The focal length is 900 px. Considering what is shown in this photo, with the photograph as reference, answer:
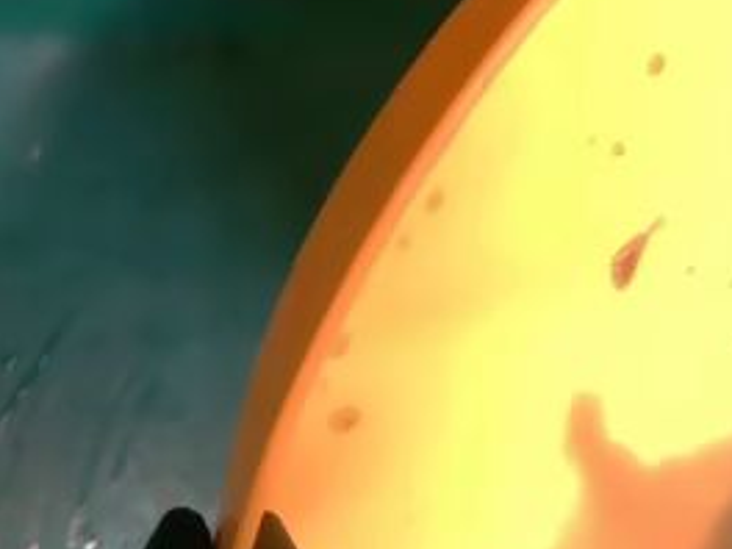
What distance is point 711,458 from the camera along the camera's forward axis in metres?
0.138

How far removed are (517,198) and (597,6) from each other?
0.022 m

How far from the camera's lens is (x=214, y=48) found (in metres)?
0.188

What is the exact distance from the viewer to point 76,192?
0.184 metres

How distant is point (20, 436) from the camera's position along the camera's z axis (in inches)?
7.56

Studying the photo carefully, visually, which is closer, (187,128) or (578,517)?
(578,517)

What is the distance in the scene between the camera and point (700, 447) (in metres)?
0.137

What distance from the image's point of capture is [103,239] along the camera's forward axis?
0.188 meters

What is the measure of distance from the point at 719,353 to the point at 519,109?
5.1 centimetres

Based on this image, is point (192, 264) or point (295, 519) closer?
point (295, 519)

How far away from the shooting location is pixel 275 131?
0.197 m

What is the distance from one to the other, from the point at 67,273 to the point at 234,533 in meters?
0.118

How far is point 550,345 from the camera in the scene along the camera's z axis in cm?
11.5

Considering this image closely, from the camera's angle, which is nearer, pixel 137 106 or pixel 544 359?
pixel 544 359

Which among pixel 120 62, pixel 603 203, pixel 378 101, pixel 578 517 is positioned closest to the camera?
pixel 603 203

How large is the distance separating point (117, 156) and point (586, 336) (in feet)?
0.359

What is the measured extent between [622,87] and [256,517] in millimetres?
60

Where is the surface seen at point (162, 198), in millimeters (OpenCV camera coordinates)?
(-44, -17, 191)

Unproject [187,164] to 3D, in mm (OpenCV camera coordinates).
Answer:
(-39, -24, 191)

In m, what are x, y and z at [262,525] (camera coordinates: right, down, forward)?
(-0.010, 0.024, 0.089)

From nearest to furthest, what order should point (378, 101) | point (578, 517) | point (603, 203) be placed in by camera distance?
point (603, 203) → point (578, 517) → point (378, 101)

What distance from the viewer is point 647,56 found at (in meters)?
0.102
